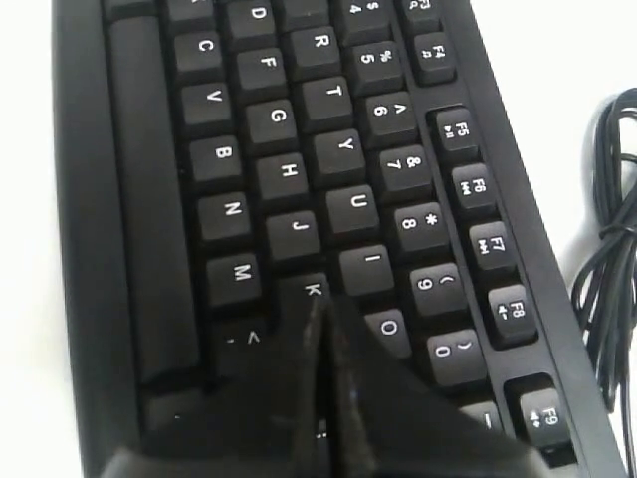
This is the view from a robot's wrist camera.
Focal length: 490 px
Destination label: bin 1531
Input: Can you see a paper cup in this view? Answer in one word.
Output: No
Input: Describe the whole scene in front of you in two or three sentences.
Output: A black computer keyboard with white lettering lies on a white surface, turned so that its rows run up and down the view. A bundled black cable sits to the right of it. A dark, blurry shape, probably part of my gripper, reaches in from the bottom and covers some of the keys.
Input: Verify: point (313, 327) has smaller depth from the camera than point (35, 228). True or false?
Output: true
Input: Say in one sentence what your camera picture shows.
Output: The picture shows a black keyboard on a white surface with a coiled black cable beside it and a dark, blurry shape in the foreground.
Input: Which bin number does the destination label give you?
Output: The destination label gives bin 1531.
